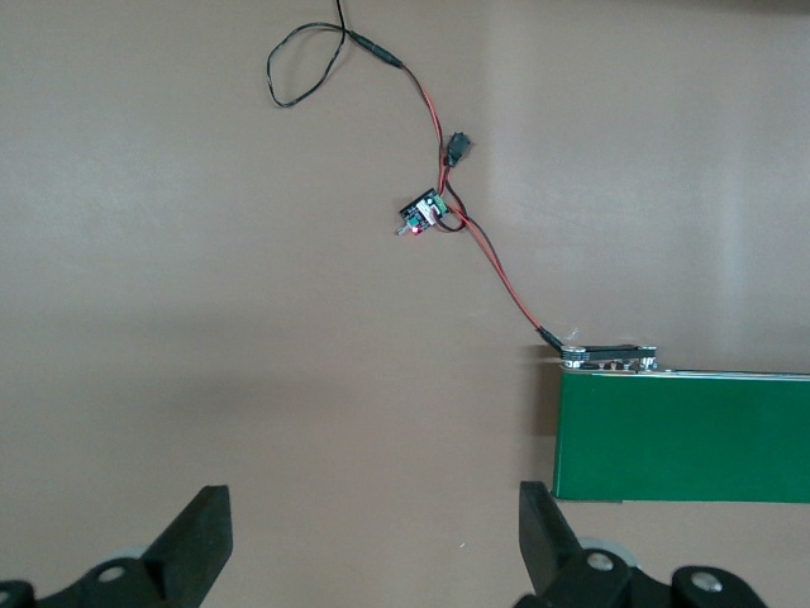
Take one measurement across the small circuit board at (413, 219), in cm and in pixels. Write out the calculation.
Real span ≈ 6.3 cm
Edges: (398, 231), (441, 200)
Span in pixels = √((441 - 398)² + (231 - 200)²) = 53 px
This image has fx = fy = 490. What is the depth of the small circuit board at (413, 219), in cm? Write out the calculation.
Distance from the camera = focal length · real span / span in pixels = 490 · 6.3 / 53 = 58.2 cm
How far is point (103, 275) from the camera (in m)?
0.58
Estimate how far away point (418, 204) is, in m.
0.57
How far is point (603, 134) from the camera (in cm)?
58.4
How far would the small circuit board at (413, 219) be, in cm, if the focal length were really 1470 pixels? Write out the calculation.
Distance from the camera = focal length · real span / span in pixels = 1470 · 6.3 / 53 = 174.7 cm
